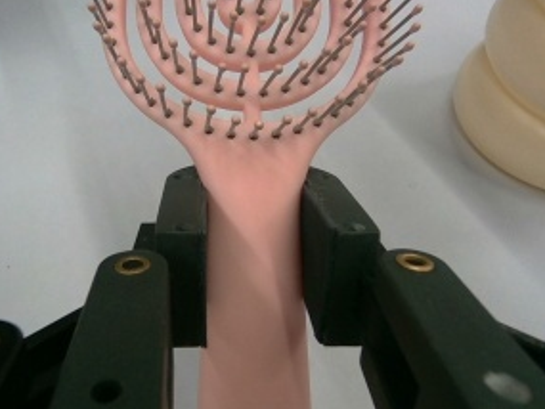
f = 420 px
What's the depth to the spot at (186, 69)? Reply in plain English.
Estimated at 0.095 meters.
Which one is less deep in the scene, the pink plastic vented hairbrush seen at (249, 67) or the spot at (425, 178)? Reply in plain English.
the pink plastic vented hairbrush seen at (249, 67)
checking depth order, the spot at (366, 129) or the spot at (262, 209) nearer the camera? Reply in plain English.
The spot at (262, 209), it seems.
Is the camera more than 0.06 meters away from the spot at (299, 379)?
Yes
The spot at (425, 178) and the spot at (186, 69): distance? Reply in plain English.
I get 0.146 meters.
